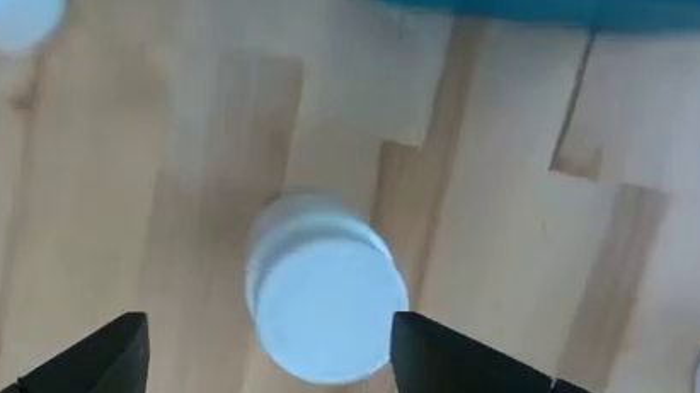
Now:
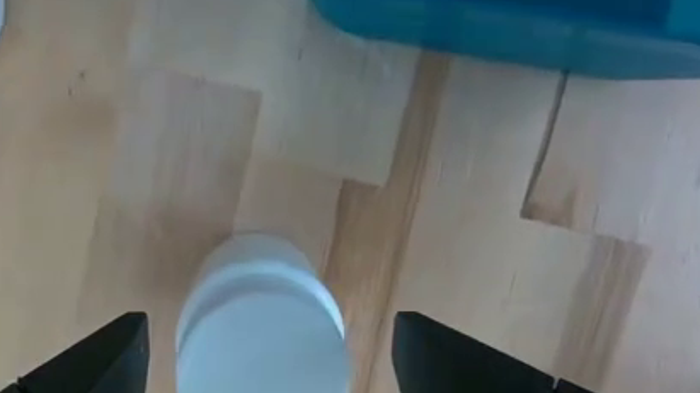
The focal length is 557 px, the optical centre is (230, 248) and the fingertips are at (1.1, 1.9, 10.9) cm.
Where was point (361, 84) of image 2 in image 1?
[399, 50]
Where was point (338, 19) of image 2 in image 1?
out of view
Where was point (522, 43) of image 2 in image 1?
[549, 8]
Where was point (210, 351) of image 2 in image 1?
[281, 294]
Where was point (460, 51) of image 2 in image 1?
[494, 17]
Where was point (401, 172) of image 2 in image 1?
[438, 133]
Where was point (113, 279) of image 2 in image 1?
[173, 242]
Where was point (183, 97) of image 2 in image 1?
[232, 70]
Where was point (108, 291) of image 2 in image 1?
[168, 253]
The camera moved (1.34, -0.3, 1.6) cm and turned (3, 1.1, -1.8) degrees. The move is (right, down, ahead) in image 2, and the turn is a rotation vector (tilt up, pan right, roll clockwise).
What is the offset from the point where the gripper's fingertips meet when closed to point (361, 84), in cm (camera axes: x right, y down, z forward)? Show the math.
In image 1: (399, 50)
Lens distortion: small
With the camera's turn undone = (399, 50) rotated by (-3, -1.1, 1.8) degrees = (390, 88)
Parallax in x = 390 - 361 = 29 px
Pixels from centre = 390 - 230 = 160 px
Depth = (focal length * move right - pixels from centre * move ahead) / parallax = (557 * 1.34 - 160 * 1.6) / 29 = (746.38 - 256) / 29 = 490.38 / 29 = 16.9 cm
Right of the camera = (x - centre x) * depth / focal length = (361 - 230) * 16.9 / 557 = 4.0 cm
Down from the camera = (y - centre y) * depth / focal length = (84 - 248) * 16.9 / 557 = -5.0 cm
From the fingertips = (right, down, depth) - fingertips = (4.0, -5.0, 16.9) - (1.1, 1.9, 10.9) = (2.9, -6.9, 6.0) cm
Is that point where the fingertips would close? no
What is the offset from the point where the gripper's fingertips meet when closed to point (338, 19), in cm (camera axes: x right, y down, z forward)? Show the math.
In image 1: out of view, so can't triangulate
Depth by eye ~ 15.4 cm
Right of the camera = (x - centre x) * depth / focal length = (338 - 230) * 15.4 / 557 = 3.0 cm
Down from the camera = (y - centre y) * depth / focal length = (19 - 248) * 15.4 / 557 = -6.3 cm
From the fingertips = (right, down, depth) - fingertips = (3.0, -6.3, 15.4) - (1.1, 1.9, 10.9) = (1.9, -8.2, 4.5) cm
Is that point where the fingertips would close? no
